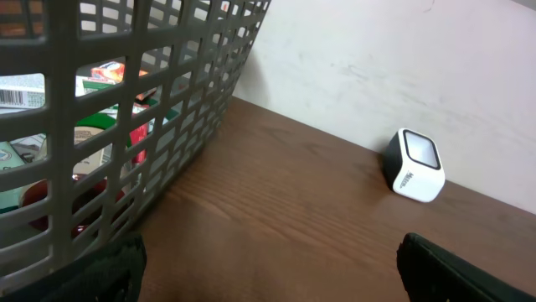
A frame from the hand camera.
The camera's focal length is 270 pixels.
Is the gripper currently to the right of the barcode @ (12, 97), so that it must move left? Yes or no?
yes
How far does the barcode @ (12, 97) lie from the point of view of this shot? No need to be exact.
11 inches
